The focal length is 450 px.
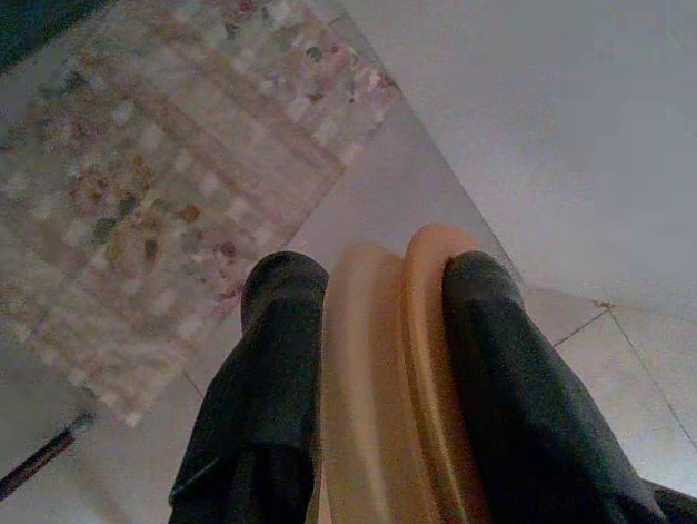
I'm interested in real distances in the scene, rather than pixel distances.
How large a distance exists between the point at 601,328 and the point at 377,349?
0.74 metres

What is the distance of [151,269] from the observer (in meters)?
0.65

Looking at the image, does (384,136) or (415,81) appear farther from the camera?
(384,136)

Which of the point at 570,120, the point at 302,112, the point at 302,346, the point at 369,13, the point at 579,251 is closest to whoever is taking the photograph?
the point at 302,346

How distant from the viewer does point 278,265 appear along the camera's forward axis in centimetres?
9.2

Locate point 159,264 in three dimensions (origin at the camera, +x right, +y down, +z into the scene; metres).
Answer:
(-0.274, 0.003, 0.653)

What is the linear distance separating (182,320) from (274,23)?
17.34 inches

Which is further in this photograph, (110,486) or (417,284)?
(110,486)

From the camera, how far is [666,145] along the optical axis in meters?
0.28

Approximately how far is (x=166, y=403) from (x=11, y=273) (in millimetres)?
288

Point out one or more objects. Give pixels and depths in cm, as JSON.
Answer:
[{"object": "tiled floor", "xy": [614, 361], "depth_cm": 70.0}, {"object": "smooth orange plastic-looking disc", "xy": [372, 384], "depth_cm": 6.4}]

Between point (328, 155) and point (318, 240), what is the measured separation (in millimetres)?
124

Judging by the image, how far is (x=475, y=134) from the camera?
1.678ft

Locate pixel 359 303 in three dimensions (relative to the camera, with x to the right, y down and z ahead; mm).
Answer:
(2, 7, 76)

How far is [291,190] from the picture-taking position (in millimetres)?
648

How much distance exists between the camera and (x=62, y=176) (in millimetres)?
632

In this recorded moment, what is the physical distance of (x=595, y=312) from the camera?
2.261 ft

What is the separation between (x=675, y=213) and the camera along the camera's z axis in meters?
0.31
